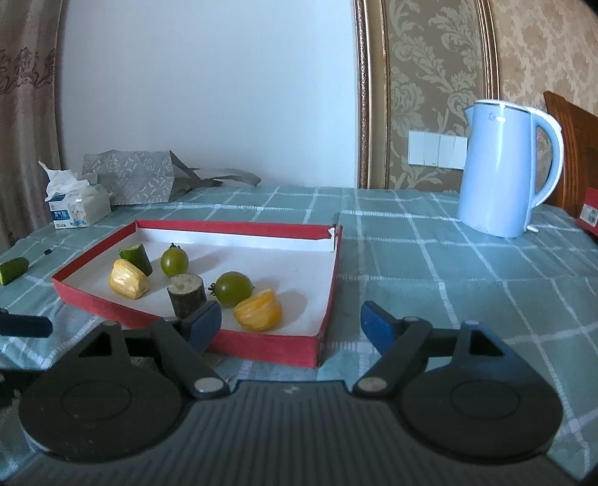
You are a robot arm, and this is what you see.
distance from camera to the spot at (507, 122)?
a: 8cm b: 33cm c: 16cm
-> b
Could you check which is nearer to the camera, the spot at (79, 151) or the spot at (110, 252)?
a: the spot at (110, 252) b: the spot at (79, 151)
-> a
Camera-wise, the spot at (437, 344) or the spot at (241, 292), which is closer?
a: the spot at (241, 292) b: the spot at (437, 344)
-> b
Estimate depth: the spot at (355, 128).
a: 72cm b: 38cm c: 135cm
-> a
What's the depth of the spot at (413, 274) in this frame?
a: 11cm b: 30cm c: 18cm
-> b
